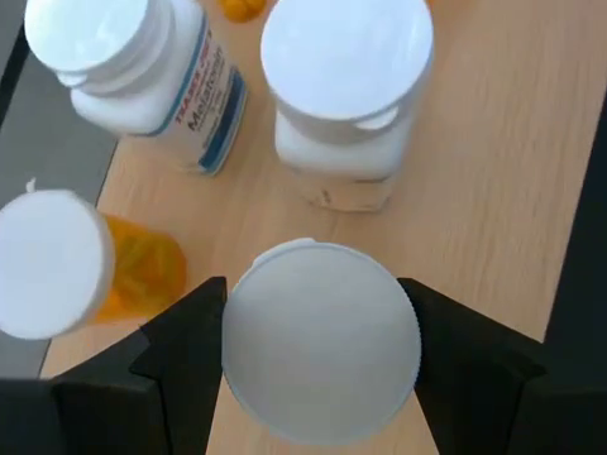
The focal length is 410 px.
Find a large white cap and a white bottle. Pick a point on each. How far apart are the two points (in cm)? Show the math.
Large white cap: pixel (347, 48), depth ≈ 9.2 cm
White bottle: pixel (130, 51), depth ≈ 10.8 cm
Difference across the image ≈ 5.5 cm
Depth difference = 10.8 − 9.2 = 1.6 cm
Straight-line distance = √(difference across the image² + depth difference²) = √(5.5² + 1.6²) = 5.7 cm
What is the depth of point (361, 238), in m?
0.17
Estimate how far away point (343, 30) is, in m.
0.09
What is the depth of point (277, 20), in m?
0.10
